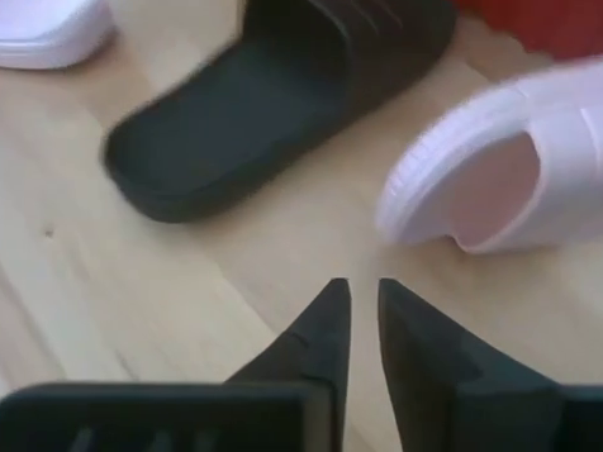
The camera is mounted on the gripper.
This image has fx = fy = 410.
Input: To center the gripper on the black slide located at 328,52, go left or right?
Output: left
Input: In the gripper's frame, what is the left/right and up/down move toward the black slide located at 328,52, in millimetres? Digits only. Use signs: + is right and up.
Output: (-12, 66)
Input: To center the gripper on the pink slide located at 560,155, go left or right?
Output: right
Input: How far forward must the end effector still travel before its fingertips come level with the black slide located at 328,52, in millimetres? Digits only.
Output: 190
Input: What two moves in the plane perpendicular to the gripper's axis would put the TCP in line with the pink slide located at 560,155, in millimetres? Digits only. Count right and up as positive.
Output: (79, 25)
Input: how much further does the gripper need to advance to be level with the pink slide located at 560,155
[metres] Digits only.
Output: 0.063
